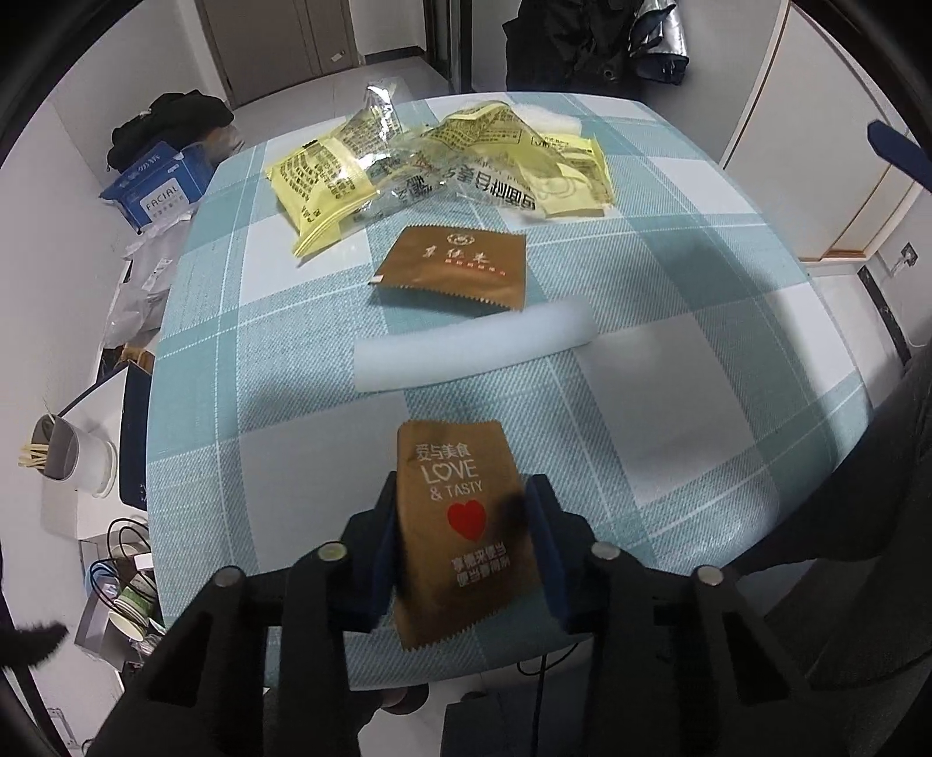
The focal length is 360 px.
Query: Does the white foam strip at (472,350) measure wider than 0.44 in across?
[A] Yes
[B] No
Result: [A] Yes
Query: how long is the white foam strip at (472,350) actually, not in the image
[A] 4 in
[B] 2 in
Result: [A] 4 in
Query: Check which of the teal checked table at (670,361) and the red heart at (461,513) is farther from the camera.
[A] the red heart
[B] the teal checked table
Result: [B] the teal checked table
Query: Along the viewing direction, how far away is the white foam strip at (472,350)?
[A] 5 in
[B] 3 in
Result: [A] 5 in
